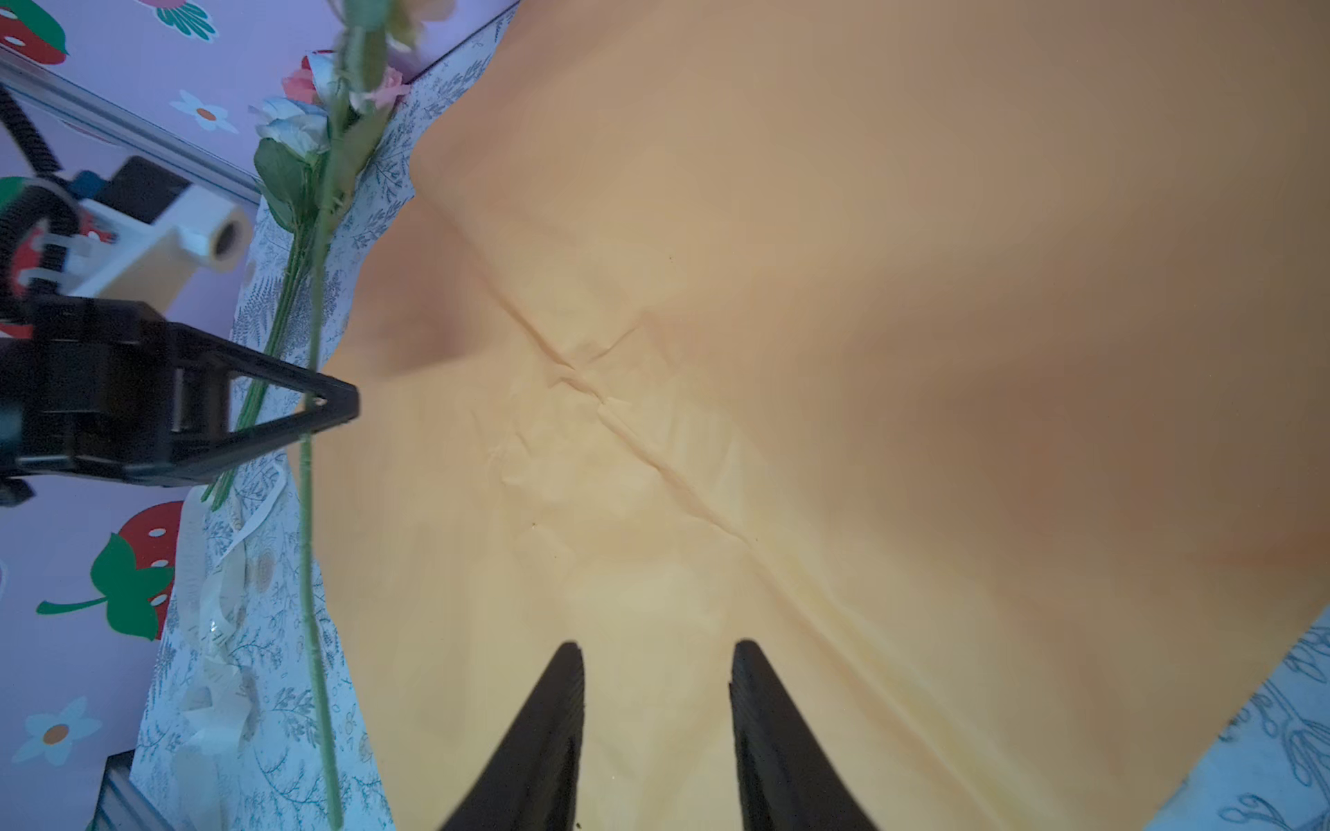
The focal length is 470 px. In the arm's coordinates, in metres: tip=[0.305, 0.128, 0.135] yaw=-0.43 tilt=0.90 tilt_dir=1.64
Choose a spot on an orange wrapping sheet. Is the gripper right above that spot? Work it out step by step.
Orange wrapping sheet: at (833, 350)
Where the gripper would land: (803, 610)
Offset right in the picture ~ 0.024 m
Offset up in the picture ~ 0.103 m
Picture right, in the arm's axes = (cos(yaw), sin(yaw)) = (cos(-0.43), sin(-0.43)) = (0.909, -0.417)
Picture up, in the arm's axes = (-sin(yaw), cos(yaw)) = (0.417, 0.909)
Move = offset right * picture right + offset up * picture up = 0.024 * (0.909, -0.417) + 0.103 * (0.417, 0.909) = (0.065, 0.084) m
Target = tip + move = (0.305, 0.128) + (0.065, 0.084) = (0.370, 0.212) m
Distance to move = sqrt(0.065**2 + 0.084**2) = 0.106 m
Lined up (within 0.02 m)? 0.106 >= 0.02, so no
